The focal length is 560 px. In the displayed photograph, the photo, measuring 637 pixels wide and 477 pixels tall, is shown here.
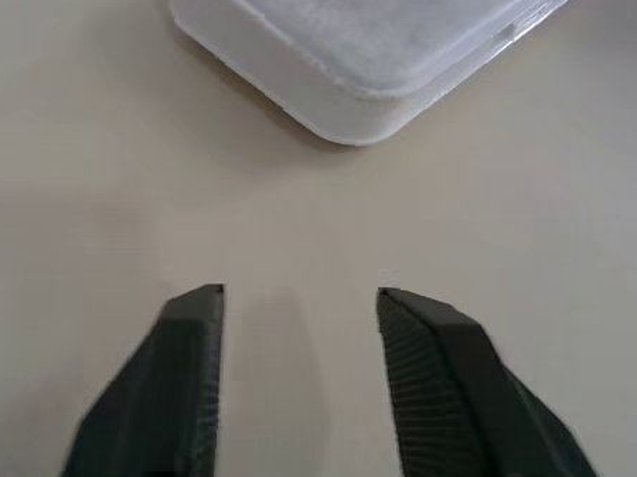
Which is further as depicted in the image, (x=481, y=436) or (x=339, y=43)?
(x=339, y=43)

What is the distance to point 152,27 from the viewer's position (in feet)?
0.561

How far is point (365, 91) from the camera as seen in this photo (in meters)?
0.136

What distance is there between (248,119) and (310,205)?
34 millimetres

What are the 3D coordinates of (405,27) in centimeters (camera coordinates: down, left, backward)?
(-5.2, -2.1, -14.2)

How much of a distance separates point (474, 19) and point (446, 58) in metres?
0.016

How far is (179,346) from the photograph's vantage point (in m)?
0.072

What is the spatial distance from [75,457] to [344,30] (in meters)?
0.113

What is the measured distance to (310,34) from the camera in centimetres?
13.6

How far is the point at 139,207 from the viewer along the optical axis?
0.452 feet

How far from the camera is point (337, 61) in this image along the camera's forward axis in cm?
13.5

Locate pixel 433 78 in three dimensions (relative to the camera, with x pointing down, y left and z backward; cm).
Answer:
(-4.0, -2.8, -14.4)

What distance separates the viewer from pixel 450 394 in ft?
0.228

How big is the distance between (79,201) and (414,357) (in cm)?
9.3

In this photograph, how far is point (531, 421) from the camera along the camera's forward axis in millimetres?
66

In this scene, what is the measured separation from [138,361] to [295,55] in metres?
0.094

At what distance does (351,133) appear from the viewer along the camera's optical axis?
151 mm

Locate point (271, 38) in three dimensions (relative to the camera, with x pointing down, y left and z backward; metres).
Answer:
(-0.050, 0.012, -0.141)

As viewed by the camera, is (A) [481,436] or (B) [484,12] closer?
(A) [481,436]

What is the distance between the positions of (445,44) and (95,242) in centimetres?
9.8
